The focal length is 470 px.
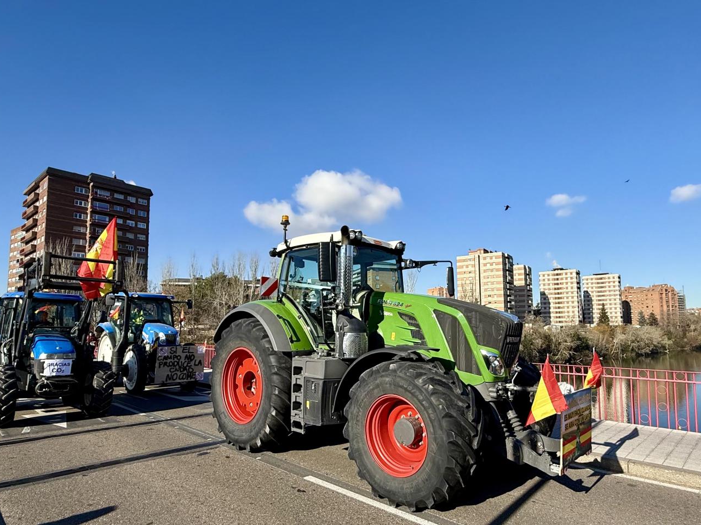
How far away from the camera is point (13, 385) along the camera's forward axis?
6.90m

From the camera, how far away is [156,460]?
17.5ft

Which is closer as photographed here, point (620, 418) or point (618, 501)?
point (618, 501)

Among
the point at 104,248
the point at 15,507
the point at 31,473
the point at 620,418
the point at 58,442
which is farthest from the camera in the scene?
the point at 104,248

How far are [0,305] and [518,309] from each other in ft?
191

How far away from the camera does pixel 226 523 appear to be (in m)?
3.66

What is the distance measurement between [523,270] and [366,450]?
63.5m

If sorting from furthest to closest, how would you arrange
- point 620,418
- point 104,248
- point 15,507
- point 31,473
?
point 104,248 > point 620,418 > point 31,473 > point 15,507

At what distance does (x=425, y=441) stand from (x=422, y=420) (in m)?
0.24

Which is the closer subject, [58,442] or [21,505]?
[21,505]

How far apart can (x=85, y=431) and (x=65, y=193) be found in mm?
66273

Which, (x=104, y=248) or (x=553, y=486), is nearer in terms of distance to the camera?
(x=553, y=486)

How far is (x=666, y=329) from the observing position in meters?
54.7

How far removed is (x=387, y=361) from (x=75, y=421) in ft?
19.4

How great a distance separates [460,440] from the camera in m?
3.68

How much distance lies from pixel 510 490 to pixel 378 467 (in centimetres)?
130

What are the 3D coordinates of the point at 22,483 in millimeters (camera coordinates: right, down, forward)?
(-3208, 2168, 4597)

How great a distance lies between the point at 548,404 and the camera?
12.6 ft

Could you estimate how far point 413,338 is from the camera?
4.82m

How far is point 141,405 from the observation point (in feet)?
30.2

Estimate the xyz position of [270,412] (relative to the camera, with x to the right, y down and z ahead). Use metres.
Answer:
(-0.90, 1.70, 5.32)

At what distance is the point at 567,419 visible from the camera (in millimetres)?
3943

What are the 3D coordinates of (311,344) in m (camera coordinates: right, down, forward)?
(-0.46, 0.97, 5.57)
